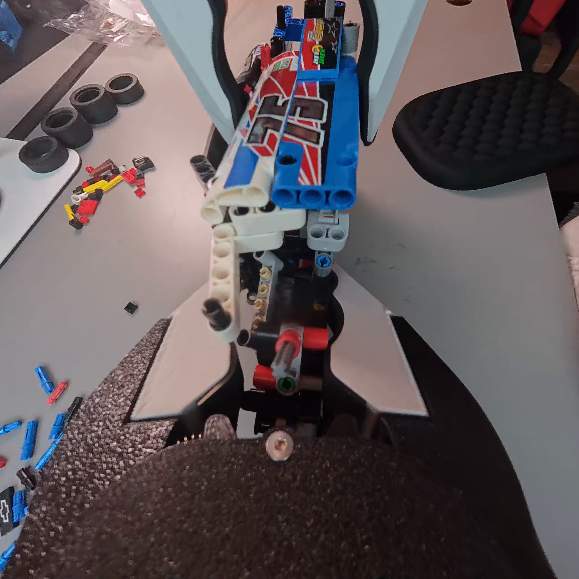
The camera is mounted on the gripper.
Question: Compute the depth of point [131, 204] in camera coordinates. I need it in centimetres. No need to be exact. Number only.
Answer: 25

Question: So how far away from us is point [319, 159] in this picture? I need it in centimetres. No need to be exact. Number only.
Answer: 7

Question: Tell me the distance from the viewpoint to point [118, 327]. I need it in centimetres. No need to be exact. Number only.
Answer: 20

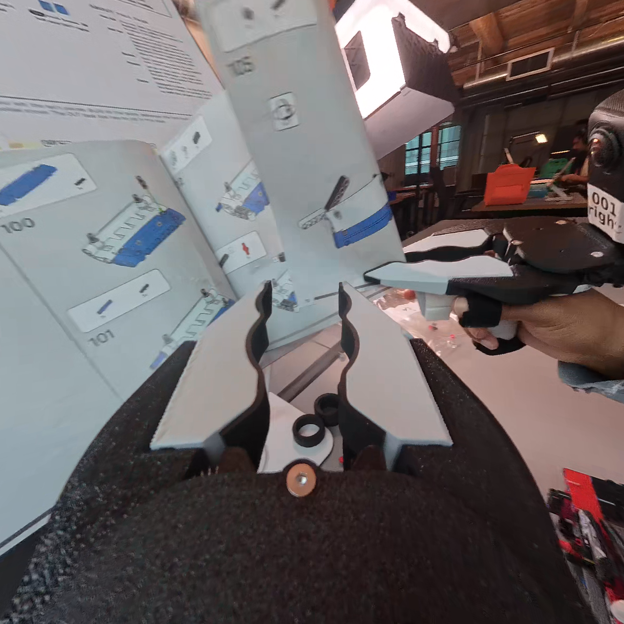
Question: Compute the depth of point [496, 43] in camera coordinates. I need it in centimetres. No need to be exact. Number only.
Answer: 473

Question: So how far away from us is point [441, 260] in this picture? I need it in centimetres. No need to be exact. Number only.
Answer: 22

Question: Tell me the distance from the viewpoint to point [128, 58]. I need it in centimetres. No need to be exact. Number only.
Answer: 24

